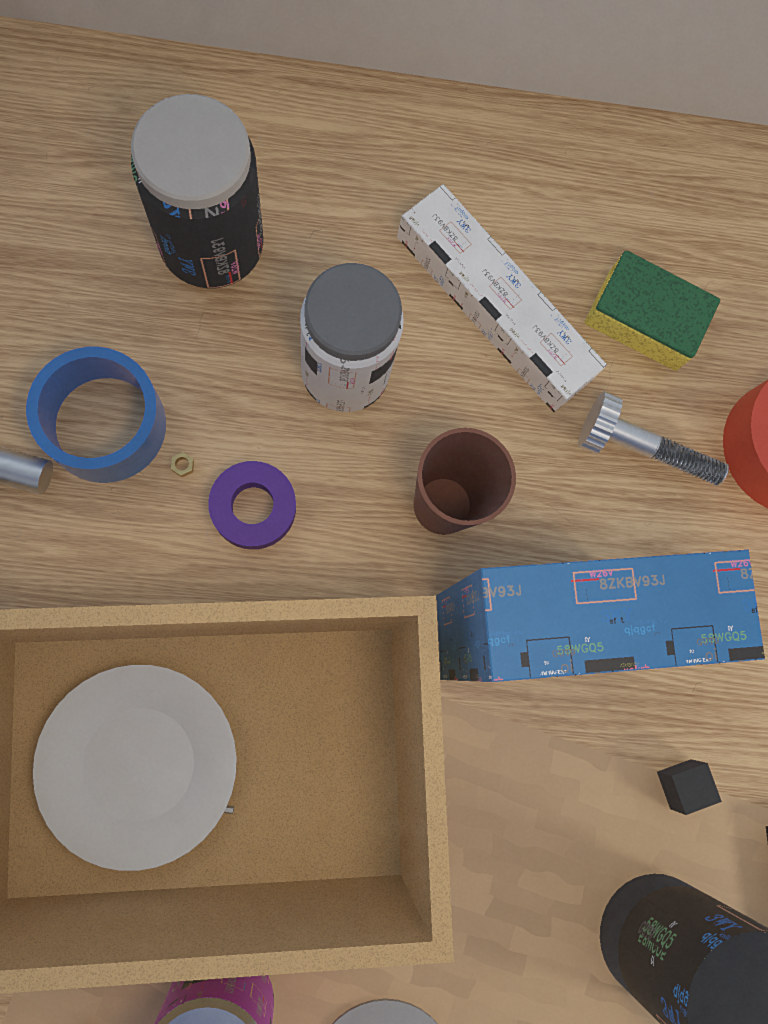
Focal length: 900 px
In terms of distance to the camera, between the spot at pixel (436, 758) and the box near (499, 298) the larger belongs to the box near (499, 298).
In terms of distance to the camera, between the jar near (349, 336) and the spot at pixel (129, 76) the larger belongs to the spot at pixel (129, 76).
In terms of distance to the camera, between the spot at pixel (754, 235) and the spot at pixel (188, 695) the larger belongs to the spot at pixel (754, 235).
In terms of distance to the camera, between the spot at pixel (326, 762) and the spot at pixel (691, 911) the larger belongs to the spot at pixel (326, 762).
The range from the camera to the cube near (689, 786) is 65.9 centimetres.
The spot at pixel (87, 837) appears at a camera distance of 63.0 centimetres.
